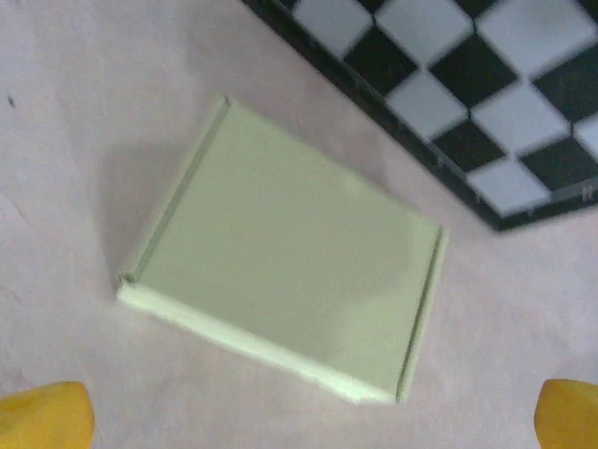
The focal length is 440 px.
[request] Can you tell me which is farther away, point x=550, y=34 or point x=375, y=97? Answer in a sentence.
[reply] Point x=375, y=97 sits farther back.
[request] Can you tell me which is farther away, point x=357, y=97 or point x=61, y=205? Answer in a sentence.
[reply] Point x=357, y=97 sits farther back.
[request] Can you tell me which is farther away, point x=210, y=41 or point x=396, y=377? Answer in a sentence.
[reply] Point x=210, y=41 sits farther back.
